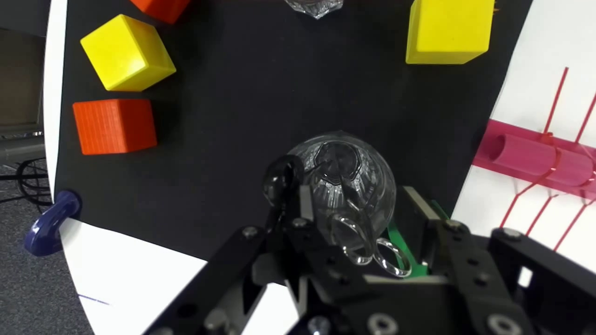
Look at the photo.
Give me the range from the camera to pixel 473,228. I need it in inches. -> 12.3 in
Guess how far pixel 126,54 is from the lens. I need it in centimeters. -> 27.9 cm
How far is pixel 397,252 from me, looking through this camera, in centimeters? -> 29.3 cm
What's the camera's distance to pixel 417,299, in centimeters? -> 8.6 cm
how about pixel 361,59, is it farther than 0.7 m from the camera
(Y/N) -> N
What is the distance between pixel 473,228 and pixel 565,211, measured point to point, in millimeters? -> 80 mm
